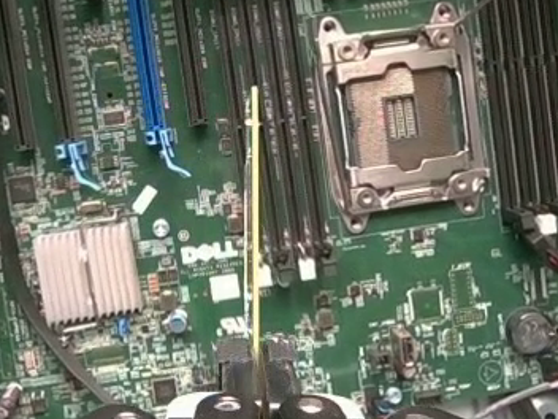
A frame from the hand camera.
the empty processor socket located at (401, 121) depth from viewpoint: 11.8 inches
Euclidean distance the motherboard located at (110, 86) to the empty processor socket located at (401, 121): 5.4 inches
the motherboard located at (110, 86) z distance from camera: 11.1 inches
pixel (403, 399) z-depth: 12.6 inches
